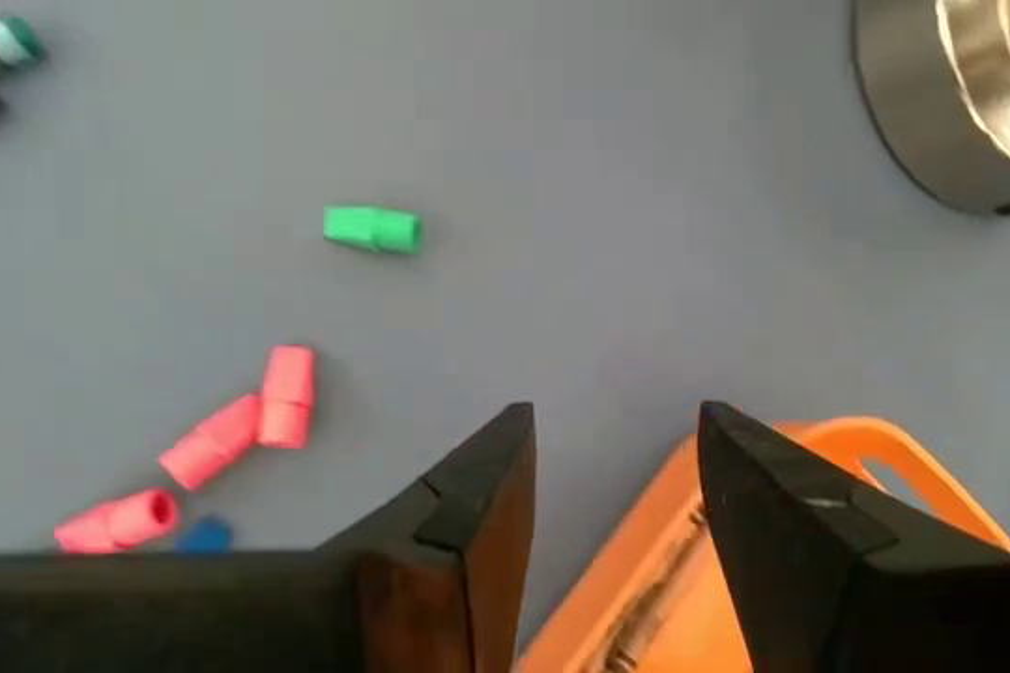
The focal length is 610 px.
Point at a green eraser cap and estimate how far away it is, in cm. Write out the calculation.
Position in the image: (365, 227)
Edge pixels: (325, 223), (421, 234)
Apparent size = sqrt((421 - 325)^2 + (234 - 223)^2) = 97 px
Real size: about 2.5 cm
Depth = focal length * real size / apparent size = 610 * 2.5 / 97 = 15.7 cm
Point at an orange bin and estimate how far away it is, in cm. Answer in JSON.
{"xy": [644, 619], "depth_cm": 17.9}
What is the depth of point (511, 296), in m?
0.174
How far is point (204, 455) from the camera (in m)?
0.142
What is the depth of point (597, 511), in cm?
18.2
